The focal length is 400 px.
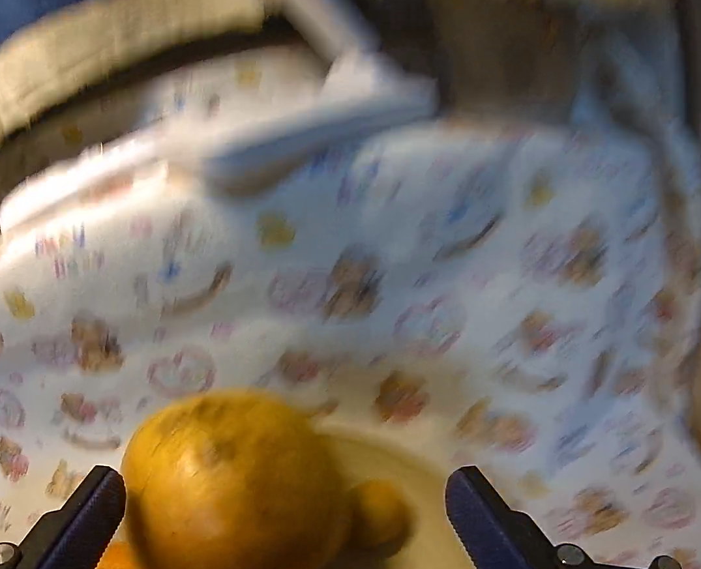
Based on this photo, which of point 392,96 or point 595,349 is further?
point 595,349

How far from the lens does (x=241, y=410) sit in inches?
4.63

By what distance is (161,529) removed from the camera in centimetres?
8.6

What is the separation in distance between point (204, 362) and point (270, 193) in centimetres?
9.0

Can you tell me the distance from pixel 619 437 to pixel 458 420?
0.125 m

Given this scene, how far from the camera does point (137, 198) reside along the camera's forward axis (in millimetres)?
154

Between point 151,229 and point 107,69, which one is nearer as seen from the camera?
point 151,229

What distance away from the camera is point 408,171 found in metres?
0.168

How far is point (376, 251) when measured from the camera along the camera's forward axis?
18.1 centimetres

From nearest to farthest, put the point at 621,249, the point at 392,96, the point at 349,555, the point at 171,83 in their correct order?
the point at 349,555 < the point at 392,96 < the point at 621,249 < the point at 171,83

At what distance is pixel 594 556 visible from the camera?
138 mm

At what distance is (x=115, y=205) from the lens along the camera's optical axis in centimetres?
15.4

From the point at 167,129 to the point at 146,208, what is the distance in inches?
3.02

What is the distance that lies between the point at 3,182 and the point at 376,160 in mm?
272

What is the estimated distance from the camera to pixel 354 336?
0.649 feet

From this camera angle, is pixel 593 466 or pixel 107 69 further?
pixel 593 466

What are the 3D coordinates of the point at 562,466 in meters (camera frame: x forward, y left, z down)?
(0.203, -0.135, 0.102)

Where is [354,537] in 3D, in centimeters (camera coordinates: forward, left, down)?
(14.0, -0.5, 10.2)

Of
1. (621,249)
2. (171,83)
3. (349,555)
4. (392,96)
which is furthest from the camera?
(171,83)

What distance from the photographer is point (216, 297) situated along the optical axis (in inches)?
6.79

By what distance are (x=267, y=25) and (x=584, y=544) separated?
1.168 feet

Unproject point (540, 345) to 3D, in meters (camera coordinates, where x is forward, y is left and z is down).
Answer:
(0.198, -0.104, 0.029)

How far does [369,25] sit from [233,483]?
0.216m
